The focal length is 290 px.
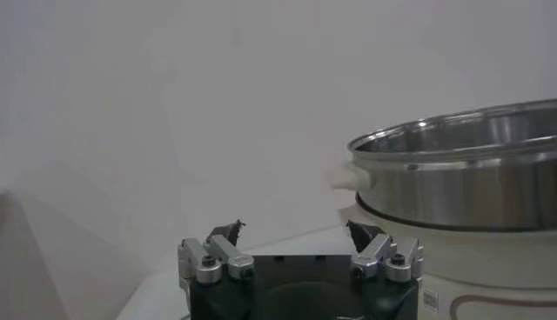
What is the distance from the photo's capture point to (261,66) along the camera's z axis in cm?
61.9

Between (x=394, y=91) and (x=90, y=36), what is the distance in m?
0.663

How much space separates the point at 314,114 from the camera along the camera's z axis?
64.9 centimetres

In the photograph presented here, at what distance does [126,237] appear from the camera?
65.3 cm

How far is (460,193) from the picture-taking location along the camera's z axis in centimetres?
25.0

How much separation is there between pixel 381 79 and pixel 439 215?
46.1 cm

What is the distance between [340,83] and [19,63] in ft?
2.185

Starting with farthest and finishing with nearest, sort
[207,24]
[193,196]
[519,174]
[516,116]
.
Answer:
[193,196] → [207,24] → [516,116] → [519,174]

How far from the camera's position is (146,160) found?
62.8cm

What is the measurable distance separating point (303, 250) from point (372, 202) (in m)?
0.313

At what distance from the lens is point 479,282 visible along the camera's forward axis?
0.853 feet

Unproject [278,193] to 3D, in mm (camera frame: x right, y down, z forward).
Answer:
(-2, 75, 669)

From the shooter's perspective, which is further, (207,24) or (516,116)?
(207,24)

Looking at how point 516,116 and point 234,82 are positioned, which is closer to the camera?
point 516,116

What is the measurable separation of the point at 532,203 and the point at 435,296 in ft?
0.435

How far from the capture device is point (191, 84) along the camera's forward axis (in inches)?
24.04

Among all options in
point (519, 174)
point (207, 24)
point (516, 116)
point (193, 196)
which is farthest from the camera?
point (193, 196)

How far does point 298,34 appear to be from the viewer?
616mm

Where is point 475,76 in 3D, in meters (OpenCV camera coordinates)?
(0.471, -0.205, 0.682)

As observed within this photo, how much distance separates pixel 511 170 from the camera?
227 millimetres

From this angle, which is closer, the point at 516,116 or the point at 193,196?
the point at 516,116

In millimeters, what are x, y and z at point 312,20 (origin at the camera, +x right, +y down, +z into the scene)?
(69, -303, 614)

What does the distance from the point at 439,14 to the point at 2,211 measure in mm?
1056
